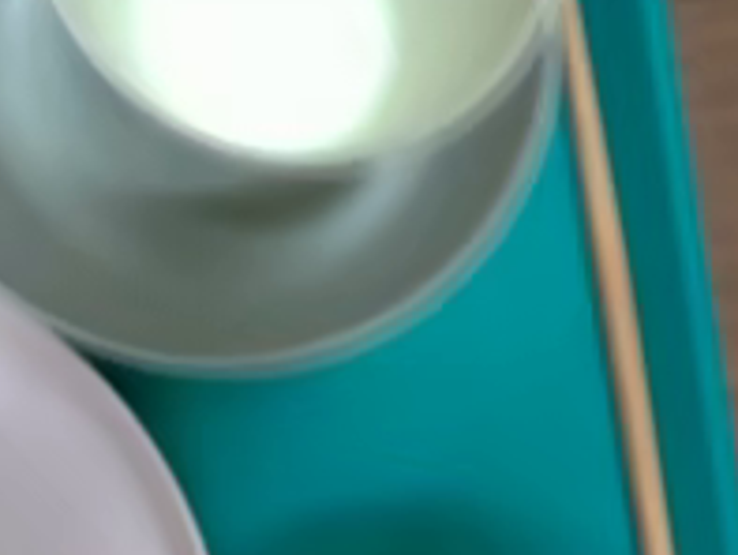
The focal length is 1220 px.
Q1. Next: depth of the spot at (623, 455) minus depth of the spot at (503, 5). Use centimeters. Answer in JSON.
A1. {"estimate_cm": 9}

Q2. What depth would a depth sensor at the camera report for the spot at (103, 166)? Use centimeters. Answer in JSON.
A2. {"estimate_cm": 26}

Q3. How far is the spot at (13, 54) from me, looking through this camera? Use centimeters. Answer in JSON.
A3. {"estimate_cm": 25}

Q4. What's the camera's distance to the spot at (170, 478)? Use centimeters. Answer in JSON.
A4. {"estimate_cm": 24}

